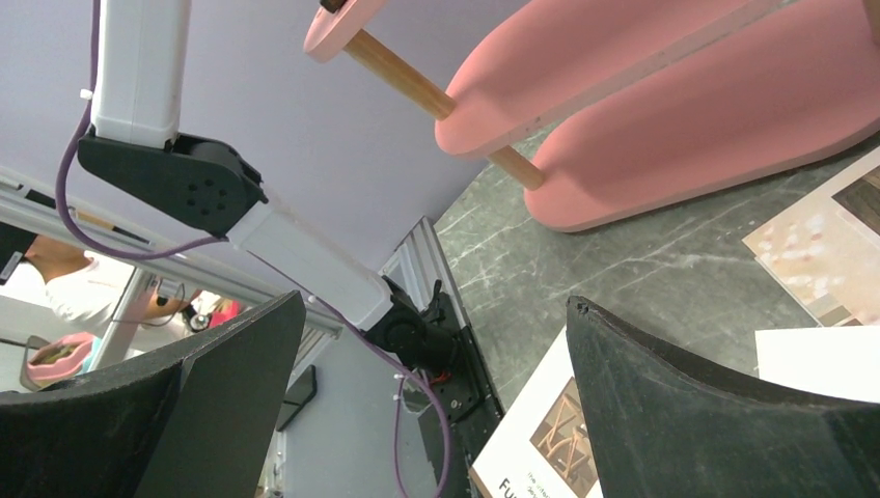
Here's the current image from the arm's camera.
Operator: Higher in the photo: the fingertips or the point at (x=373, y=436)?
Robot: The fingertips are higher in the photo.
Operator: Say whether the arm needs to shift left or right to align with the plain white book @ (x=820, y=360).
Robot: Going by the photo, right.
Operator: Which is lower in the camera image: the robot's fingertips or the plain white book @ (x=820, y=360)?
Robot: The plain white book @ (x=820, y=360) is lower in the camera image.
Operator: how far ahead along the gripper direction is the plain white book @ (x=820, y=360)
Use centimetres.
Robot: About 3.4 cm along the axis.
